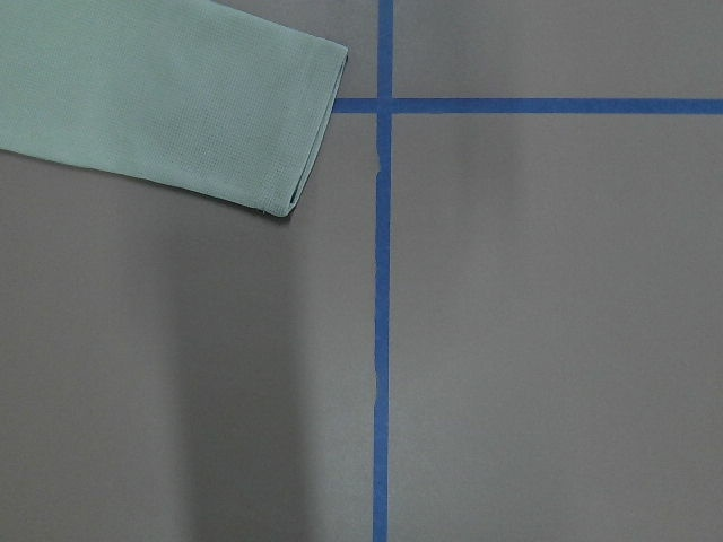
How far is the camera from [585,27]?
1.150 ft

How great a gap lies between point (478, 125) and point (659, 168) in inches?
4.96

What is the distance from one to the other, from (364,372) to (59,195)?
0.804 feet

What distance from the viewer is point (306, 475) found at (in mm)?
368

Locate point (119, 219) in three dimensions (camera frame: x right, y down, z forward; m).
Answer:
(-0.169, -0.035, 0.363)

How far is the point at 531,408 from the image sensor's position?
1.191 ft

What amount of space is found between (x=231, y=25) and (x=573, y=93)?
236 millimetres

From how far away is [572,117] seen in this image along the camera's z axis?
1.160ft

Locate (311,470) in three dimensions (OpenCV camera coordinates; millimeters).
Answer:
(-36, 142, 368)

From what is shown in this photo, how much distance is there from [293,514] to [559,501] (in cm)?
18.8

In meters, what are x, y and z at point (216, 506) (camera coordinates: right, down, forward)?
(-0.104, 0.168, 0.370)

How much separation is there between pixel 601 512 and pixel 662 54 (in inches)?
12.49

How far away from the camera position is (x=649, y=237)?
0.356 metres

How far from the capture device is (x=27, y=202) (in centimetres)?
36.3

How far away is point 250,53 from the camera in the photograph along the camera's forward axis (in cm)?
35.6

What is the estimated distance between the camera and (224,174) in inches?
14.18

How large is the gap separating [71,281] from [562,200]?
13.54 inches

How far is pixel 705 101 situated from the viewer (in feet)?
1.153
